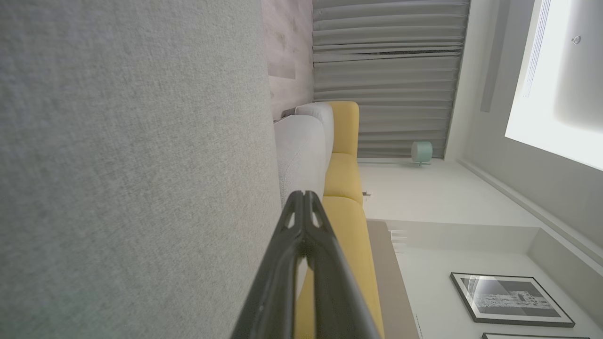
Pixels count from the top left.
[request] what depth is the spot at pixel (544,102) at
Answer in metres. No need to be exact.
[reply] The range from the camera to the spot at pixel (544,102) is 2.15 m.
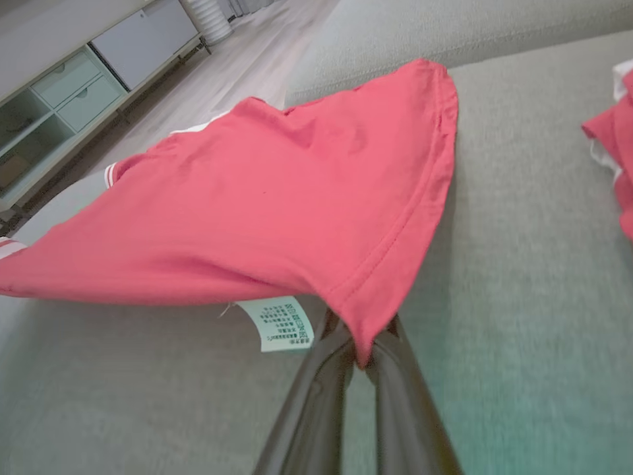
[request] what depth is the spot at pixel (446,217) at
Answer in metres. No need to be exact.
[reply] The range from the camera to the spot at pixel (446,217) is 0.18 m.
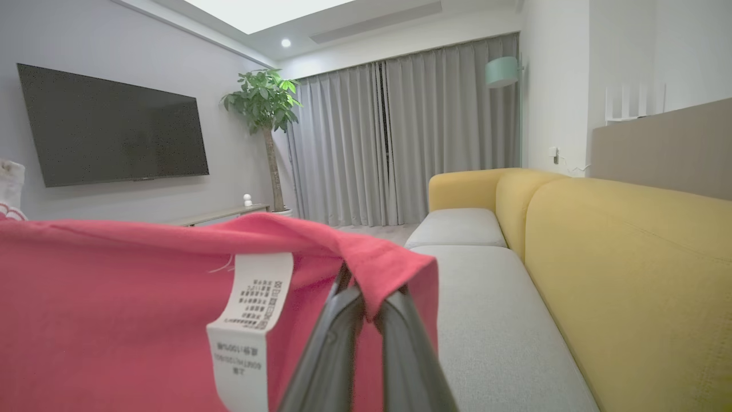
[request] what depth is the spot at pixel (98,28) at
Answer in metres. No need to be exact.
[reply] The range from the camera to the spot at pixel (98,28) is 1.88 m.
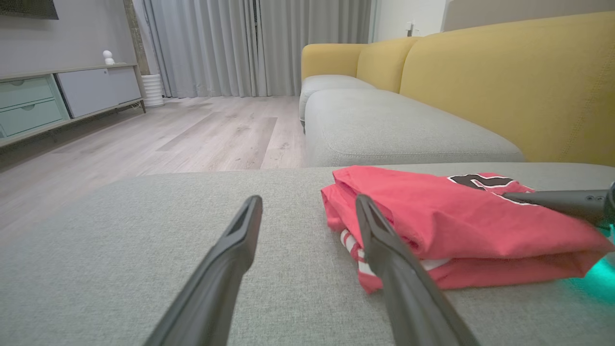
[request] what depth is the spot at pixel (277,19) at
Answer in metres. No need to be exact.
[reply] The range from the camera to the spot at pixel (277,19) is 3.07 m.
